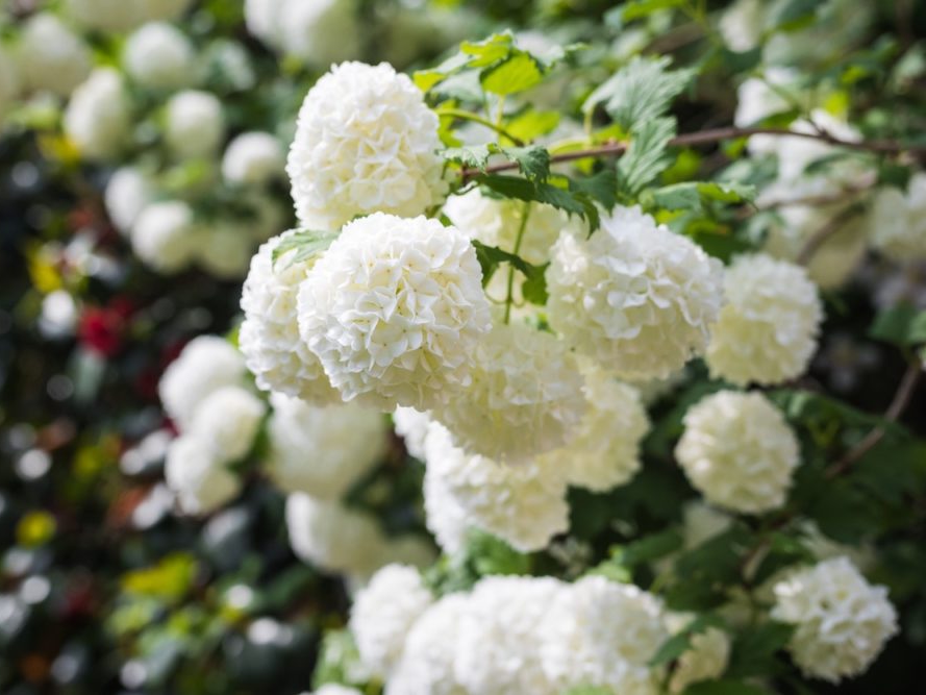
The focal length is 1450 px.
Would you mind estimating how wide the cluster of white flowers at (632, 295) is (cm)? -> Probably around 6.9 centimetres.
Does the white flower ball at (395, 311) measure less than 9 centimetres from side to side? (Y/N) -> Y
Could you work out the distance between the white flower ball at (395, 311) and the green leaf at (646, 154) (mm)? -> 164 millimetres
